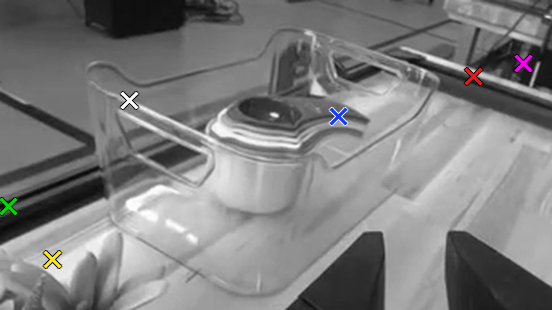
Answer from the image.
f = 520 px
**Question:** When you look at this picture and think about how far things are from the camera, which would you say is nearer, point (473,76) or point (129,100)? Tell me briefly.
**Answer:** point (129,100)

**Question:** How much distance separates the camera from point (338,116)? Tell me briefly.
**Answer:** 438 millimetres or so.

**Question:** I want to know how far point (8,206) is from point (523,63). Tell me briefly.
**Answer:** Somewhere around 1666 millimetres.

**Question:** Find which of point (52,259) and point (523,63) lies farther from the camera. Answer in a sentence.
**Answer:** Point (523,63) is deeper.

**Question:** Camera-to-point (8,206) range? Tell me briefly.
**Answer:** Roughly 372 millimetres.

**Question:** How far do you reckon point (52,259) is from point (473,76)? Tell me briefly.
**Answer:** Best guess: 644 millimetres.

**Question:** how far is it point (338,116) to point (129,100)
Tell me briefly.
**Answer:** 180 millimetres or so.

